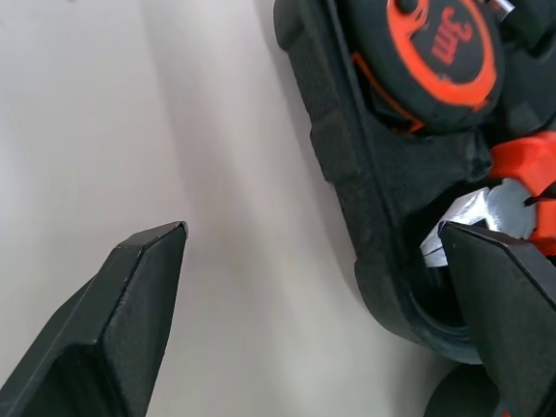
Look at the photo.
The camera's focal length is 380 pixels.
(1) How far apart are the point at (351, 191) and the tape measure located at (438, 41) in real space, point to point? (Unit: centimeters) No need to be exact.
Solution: 5 cm
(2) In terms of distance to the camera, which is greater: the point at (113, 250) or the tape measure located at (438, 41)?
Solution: The tape measure located at (438, 41)
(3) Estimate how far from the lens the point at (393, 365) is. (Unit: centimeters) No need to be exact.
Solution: 13 cm
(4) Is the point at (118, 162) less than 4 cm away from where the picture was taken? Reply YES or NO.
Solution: NO
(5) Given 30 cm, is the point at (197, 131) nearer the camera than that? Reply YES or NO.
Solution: YES
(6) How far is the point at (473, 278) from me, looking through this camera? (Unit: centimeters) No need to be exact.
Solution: 9 cm
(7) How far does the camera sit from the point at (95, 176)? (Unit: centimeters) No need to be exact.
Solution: 10 cm
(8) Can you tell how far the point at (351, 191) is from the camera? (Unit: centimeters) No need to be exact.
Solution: 11 cm
